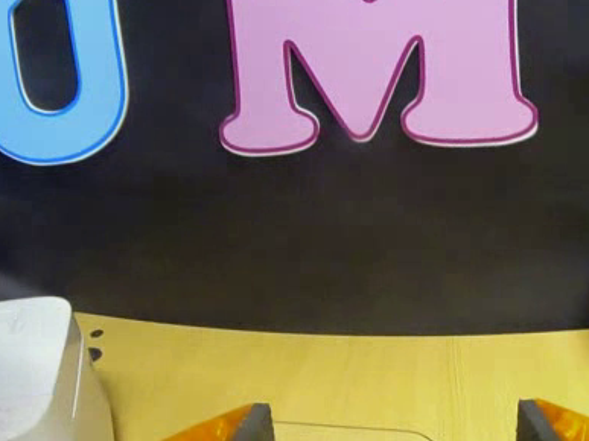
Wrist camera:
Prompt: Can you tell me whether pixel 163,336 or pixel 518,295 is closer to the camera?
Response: Pixel 518,295

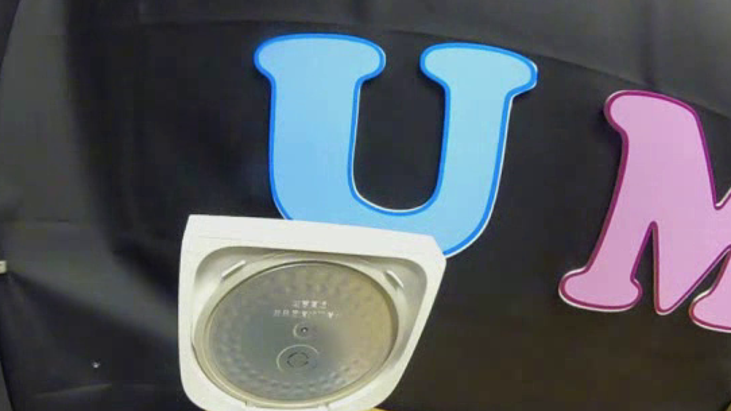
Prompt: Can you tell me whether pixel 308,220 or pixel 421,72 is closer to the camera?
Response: Pixel 421,72

